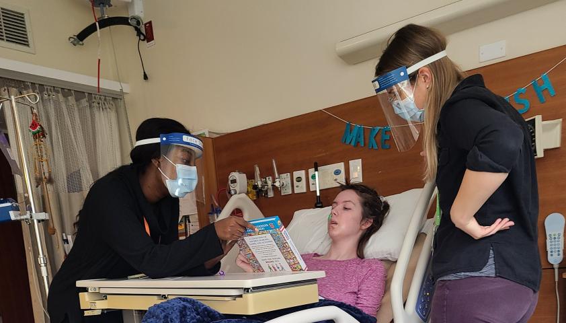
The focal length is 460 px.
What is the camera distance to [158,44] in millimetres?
3877

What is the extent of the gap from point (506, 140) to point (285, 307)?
0.74 metres

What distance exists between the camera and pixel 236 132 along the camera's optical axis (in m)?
3.26

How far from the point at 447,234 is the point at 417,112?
1.36 ft

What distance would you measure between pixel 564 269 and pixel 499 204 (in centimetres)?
108

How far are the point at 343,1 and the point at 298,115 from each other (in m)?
0.75

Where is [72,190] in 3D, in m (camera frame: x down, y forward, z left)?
(0.22, 3.57, 1.63)

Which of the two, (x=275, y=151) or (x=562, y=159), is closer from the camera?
(x=562, y=159)

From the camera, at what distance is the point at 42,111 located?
3.48 meters

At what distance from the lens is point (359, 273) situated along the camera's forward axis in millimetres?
2008

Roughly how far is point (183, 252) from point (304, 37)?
1834mm

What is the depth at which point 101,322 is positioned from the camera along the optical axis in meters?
1.83

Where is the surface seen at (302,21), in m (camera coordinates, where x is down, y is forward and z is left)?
(-0.91, 2.98, -0.13)

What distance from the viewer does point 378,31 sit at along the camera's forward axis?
2.46 m

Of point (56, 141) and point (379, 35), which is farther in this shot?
point (56, 141)

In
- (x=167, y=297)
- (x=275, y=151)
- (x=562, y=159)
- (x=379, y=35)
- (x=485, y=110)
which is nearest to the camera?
(x=485, y=110)

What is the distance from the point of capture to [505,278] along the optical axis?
46.0 inches

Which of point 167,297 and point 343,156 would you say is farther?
point 343,156

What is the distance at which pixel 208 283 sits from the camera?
1320 mm

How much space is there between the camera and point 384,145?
2.58 m

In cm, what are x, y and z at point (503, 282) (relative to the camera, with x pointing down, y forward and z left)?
(31, 117, -56)

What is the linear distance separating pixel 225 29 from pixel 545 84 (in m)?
2.18

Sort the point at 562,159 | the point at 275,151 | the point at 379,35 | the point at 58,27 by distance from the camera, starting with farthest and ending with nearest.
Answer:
the point at 58,27
the point at 275,151
the point at 379,35
the point at 562,159
